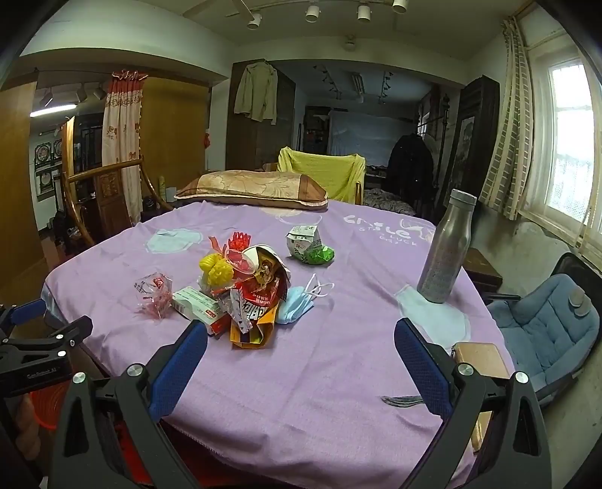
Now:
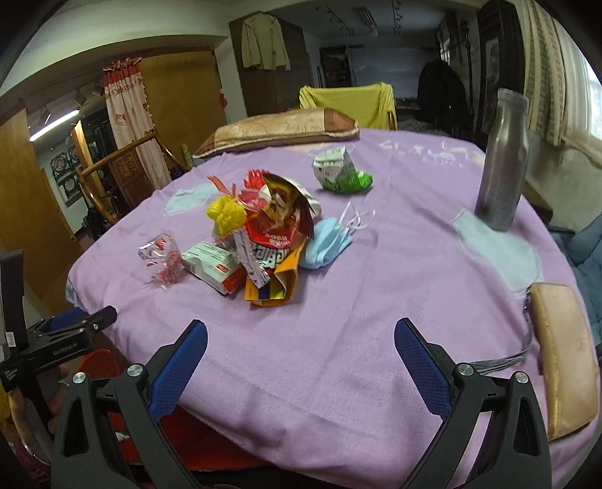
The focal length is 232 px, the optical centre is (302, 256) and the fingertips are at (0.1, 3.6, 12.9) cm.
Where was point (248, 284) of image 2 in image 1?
[232, 329]
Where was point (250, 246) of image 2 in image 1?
[242, 301]
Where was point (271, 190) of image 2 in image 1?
[262, 261]
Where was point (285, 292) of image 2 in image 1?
[261, 339]
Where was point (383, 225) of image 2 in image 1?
[338, 295]
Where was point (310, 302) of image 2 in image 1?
[279, 349]
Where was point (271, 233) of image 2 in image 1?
[257, 293]
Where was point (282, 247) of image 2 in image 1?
[264, 305]
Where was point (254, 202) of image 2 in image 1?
[239, 262]
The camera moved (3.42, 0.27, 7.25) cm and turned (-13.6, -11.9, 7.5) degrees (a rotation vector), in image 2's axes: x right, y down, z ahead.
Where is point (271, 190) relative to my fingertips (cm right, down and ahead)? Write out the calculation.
In image 1: (262, 261)
Lens distortion: small
Without the rotation = (262, 261) rotated by (13.6, 11.9, -7.5) degrees = (308, 208)
Shift in x = 308 - 271 = 37 px
Pixels from centre = 308 - 302 = 6 px
Depth = (focal length * move right - pixels from centre * move ahead) / shift = (232 * 3.42 - 6 * 7.25) / 37 = (793.44 - 43.5) / 37 = 749.94 / 37 = 20.3 cm
Right of the camera: about -2.8 cm
Down from the camera: about -6.0 cm
From the fingertips = (right, down, depth) - fingertips = (-2.8, -6.0, 20.3) - (0.1, 3.6, 12.9) = (-2.9, -9.6, 7.4) cm
Between the fingers? no
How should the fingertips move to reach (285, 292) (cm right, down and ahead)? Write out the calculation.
In image 1: (261, 339)
Lens distortion: small
Without the rotation = (261, 339) rotated by (13.6, 11.9, -7.5) degrees = (318, 281)
Shift in x = 318 - 285 = 33 px
Pixels from centre = 318 - 302 = 16 px
Depth = (focal length * move right - pixels from centre * move ahead) / shift = (232 * 3.42 - 16 * 7.25) / 33 = (793.44 - 116) / 33 = 677.44 / 33 = 20.5 cm
Right of the camera = (x - centre x) * depth / focal length = (285 - 302) * 20.5 / 232 = -1.5 cm
Down from the camera = (y - centre y) * depth / focal length = (292 - 256) * 20.5 / 232 = 3.2 cm
From the fingertips = (right, down, depth) - fingertips = (-1.5, 3.2, 20.5) - (0.1, 3.6, 12.9) = (-1.6, -0.4, 7.6) cm
Between the fingers? no
